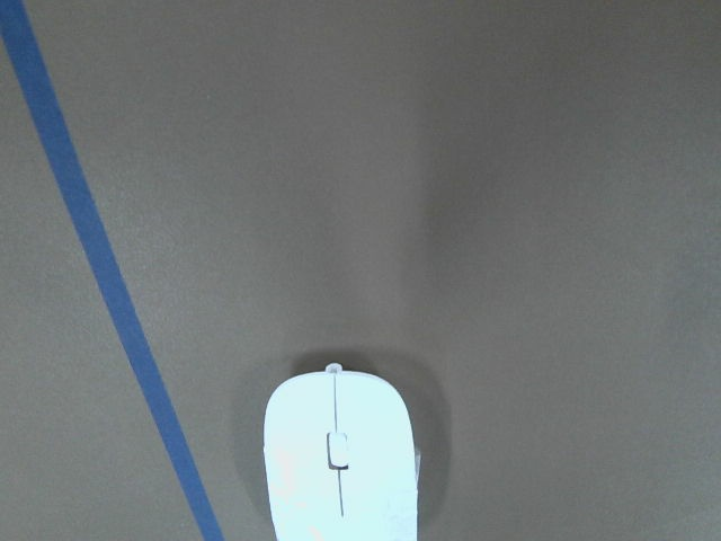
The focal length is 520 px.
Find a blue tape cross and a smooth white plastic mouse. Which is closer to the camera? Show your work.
Blue tape cross: pixel (18, 38), depth: about 14.9 cm
Smooth white plastic mouse: pixel (341, 468), depth: about 19.7 cm
Depths: 14.9 < 19.7
Closer: blue tape cross
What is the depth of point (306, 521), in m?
0.21
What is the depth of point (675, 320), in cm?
18.5
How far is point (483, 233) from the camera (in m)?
0.17
